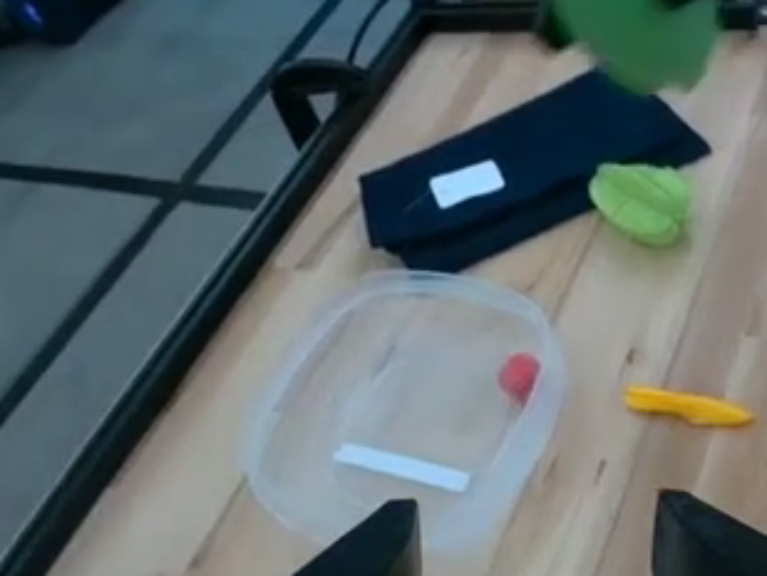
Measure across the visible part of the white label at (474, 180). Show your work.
Real size ≈ 5.1 cm
Endpoints: (432, 195), (498, 173)
Size in the image = √((498 − 432)² + (195 − 173)²) = 70 px
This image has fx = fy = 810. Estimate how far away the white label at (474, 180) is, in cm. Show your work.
Depth = focal length × real size / size in the image = 810 × 5.1 / 70 = 59.0 cm
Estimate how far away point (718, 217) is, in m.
0.519
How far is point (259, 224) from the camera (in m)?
0.630
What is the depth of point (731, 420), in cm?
42.7
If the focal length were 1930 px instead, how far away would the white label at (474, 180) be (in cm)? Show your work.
Depth = focal length × real size / size in the image = 1930 × 5.1 / 70 = 140.6 cm
